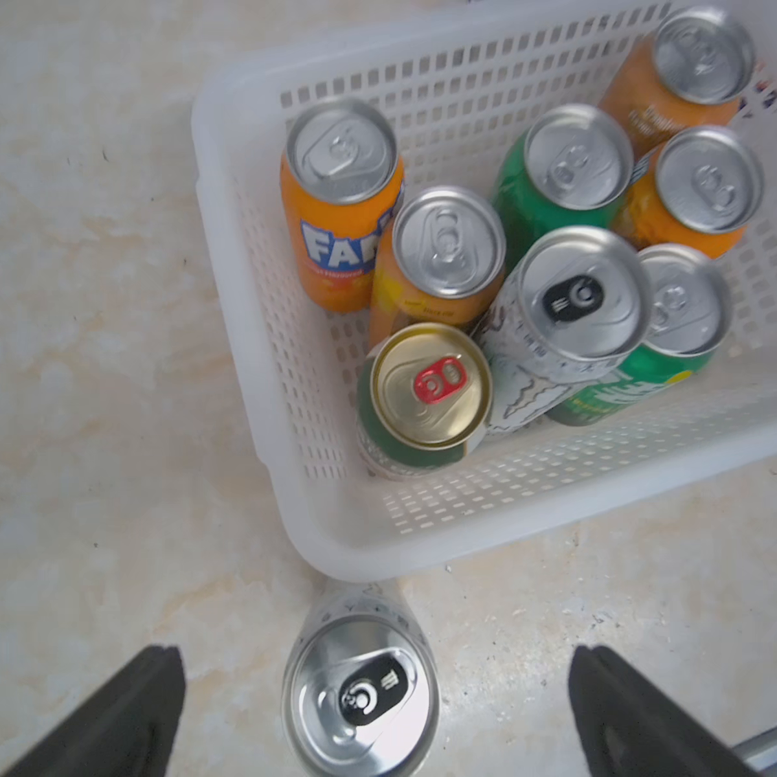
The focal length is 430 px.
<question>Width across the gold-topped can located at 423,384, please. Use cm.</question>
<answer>The gold-topped can located at 423,384 has a width of 6cm.</answer>
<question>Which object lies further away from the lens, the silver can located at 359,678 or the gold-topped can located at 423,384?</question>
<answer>Of the silver can located at 359,678 and the gold-topped can located at 423,384, the one sitting further away is the gold-topped can.</answer>
